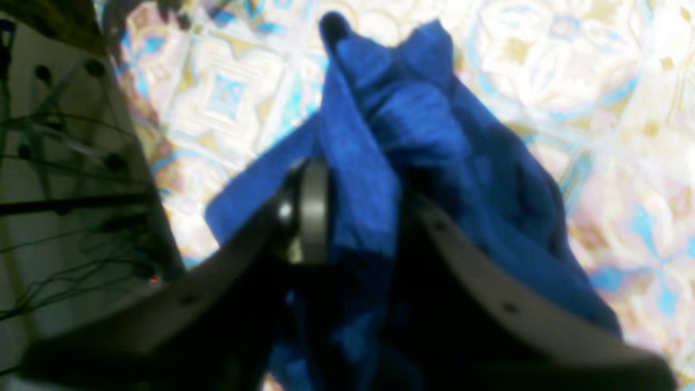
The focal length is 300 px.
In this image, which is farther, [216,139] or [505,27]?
[216,139]

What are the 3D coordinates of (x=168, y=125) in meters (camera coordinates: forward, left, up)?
(0.223, 0.135, 0.053)

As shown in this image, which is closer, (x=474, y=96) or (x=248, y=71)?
(x=474, y=96)

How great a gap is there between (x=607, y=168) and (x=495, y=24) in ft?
0.300

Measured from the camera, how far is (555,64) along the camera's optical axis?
5.82 inches

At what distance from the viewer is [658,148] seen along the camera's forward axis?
138 millimetres

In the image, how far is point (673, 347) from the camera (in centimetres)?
14.3

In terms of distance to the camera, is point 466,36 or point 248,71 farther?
point 248,71

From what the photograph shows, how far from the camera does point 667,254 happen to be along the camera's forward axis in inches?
5.54

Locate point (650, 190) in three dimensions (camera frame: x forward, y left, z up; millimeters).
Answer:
(141, -145, 3)

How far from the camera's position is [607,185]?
14.6 centimetres

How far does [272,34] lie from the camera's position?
19.3cm

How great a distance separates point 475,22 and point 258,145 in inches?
5.84

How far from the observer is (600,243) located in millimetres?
148

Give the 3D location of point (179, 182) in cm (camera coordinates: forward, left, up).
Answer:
(22.4, 12.7, 1.0)

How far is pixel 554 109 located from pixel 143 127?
275mm

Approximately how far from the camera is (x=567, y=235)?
151mm

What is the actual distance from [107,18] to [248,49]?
134mm

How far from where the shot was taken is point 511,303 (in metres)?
0.056
